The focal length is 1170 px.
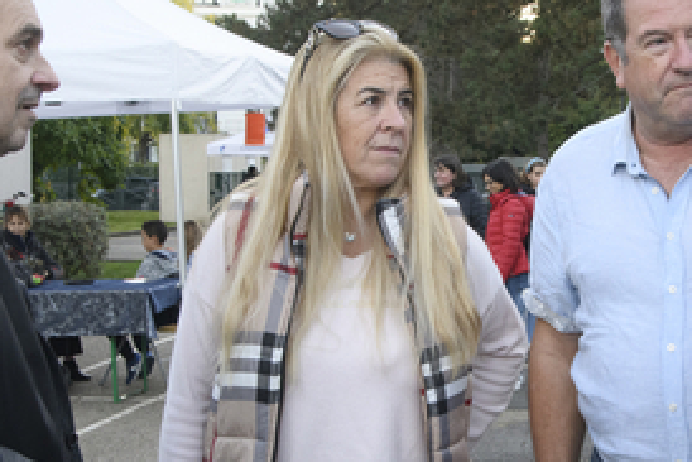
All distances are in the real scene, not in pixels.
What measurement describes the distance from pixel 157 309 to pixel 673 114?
25.6ft

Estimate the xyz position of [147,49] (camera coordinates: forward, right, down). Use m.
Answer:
(8.86, -1.42, -1.31)

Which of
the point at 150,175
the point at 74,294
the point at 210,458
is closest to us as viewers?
the point at 210,458

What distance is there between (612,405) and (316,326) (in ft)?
2.01

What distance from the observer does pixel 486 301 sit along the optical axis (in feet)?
8.45

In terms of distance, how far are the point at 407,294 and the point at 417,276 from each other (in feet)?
0.14

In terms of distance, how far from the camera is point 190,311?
8.01 ft

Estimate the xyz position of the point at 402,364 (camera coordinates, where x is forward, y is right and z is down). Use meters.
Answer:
(2.35, 0.11, 0.27)

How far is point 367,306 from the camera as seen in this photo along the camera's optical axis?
7.84 feet

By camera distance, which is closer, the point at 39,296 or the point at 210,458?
the point at 210,458

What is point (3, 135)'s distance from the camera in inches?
79.8

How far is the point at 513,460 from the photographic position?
703 cm

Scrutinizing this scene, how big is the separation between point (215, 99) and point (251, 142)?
10.7 ft

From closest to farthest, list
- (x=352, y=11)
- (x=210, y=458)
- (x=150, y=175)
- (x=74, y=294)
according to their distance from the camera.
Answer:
(x=210, y=458)
(x=74, y=294)
(x=352, y=11)
(x=150, y=175)

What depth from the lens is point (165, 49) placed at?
350 inches

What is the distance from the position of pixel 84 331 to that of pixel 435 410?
7315 mm

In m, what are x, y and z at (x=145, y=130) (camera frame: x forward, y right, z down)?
(46.65, -7.61, -3.83)

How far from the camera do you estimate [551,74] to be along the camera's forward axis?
2921 centimetres

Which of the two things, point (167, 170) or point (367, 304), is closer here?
point (367, 304)

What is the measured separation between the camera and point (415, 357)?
2.35 metres

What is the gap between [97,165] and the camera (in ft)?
99.1

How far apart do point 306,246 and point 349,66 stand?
0.38m
